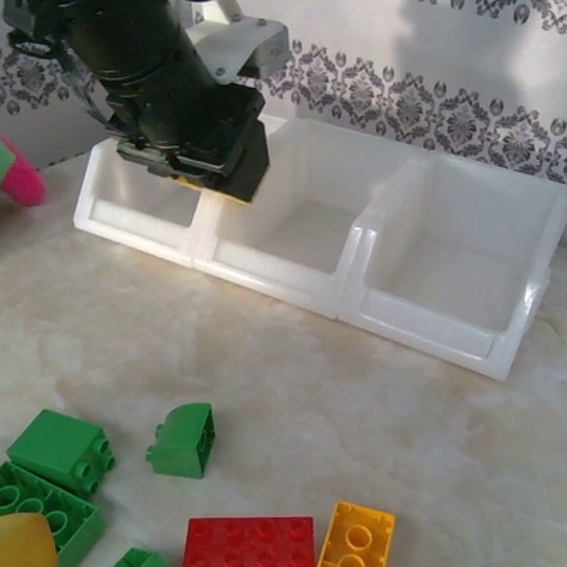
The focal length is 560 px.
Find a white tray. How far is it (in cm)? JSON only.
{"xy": [409, 243], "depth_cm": 48.9}
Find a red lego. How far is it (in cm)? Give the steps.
Pixel: (234, 554)
Endpoints: (184, 556), (313, 556)
Apparent size = 313 - 184 = 129 px
True size ~ 6.2 cm
Distance from the camera = focal length * true size / apparent size = 560 * 6.2 / 129 = 26.9 cm
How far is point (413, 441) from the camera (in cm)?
34.8
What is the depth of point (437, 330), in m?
0.378
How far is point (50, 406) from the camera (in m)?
0.354
